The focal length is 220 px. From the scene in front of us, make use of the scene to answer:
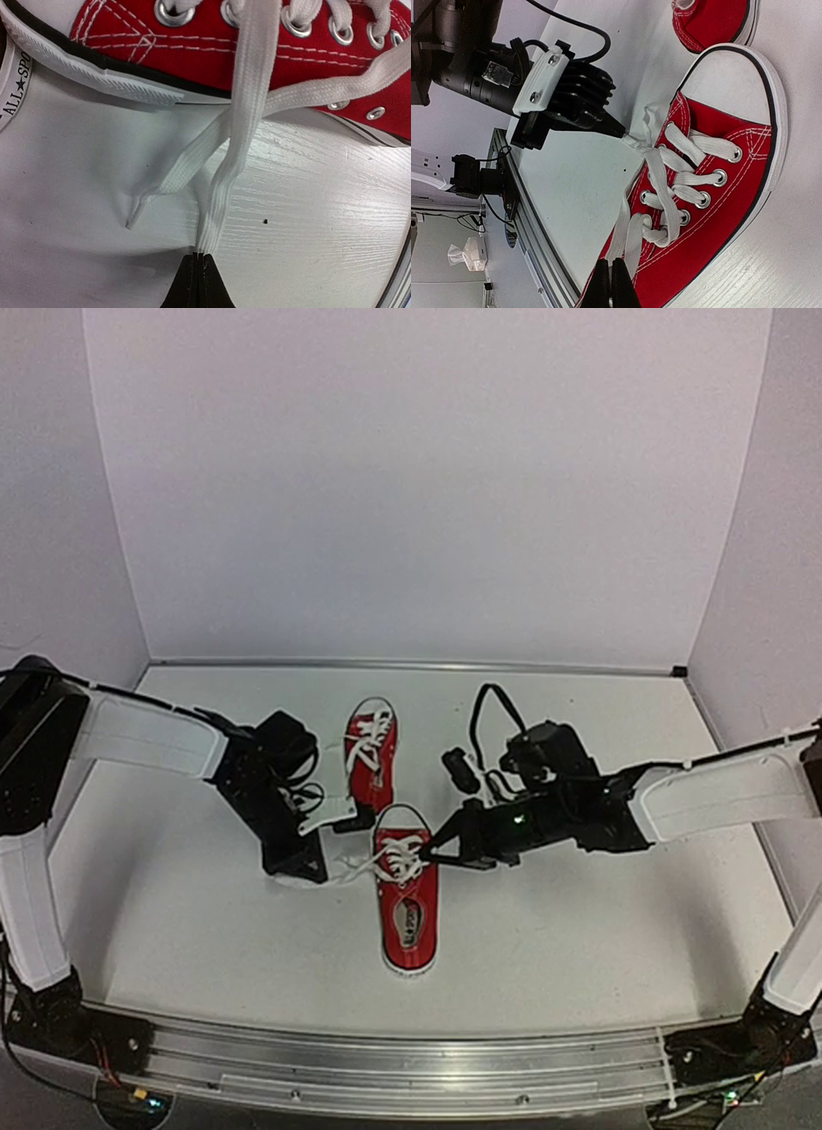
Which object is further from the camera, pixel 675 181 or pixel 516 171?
pixel 516 171

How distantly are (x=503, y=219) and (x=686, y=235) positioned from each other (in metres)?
0.521

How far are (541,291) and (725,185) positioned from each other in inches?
13.60

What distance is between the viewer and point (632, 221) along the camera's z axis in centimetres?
13.3

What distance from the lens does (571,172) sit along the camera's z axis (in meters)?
0.306

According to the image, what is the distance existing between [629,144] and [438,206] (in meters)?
0.714

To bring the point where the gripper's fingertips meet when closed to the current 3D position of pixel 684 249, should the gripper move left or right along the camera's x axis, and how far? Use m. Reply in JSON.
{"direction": "right", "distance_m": 0.041}

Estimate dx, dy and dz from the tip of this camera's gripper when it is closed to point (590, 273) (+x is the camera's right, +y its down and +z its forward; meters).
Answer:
(-0.030, 0.100, 0.161)

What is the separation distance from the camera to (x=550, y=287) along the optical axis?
0.302 metres

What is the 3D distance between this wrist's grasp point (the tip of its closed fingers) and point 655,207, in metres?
0.051

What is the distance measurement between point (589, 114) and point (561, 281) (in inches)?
9.73

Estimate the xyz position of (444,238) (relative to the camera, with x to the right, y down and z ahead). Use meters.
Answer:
(-1.208, 0.604, 1.199)

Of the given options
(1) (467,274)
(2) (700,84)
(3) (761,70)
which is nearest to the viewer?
(3) (761,70)

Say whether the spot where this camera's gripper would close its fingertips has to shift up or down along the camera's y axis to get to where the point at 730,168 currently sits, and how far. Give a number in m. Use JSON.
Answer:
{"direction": "up", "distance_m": 0.043}

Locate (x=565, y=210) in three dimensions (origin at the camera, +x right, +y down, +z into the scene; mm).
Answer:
(-68, 82, 311)

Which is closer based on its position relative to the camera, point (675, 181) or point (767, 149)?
point (767, 149)

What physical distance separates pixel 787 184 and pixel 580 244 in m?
0.246

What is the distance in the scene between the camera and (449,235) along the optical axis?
1.230 meters

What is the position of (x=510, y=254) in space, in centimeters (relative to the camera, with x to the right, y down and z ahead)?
(-24.1, 23.8, 45.4)

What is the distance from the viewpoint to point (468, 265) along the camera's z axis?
647mm

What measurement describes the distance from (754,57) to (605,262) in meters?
0.135

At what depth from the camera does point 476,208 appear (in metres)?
0.668

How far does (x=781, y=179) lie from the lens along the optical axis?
0.120 m

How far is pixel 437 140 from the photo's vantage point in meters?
0.512

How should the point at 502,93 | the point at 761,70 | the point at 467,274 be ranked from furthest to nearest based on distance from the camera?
the point at 467,274, the point at 502,93, the point at 761,70

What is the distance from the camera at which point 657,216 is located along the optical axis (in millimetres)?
132
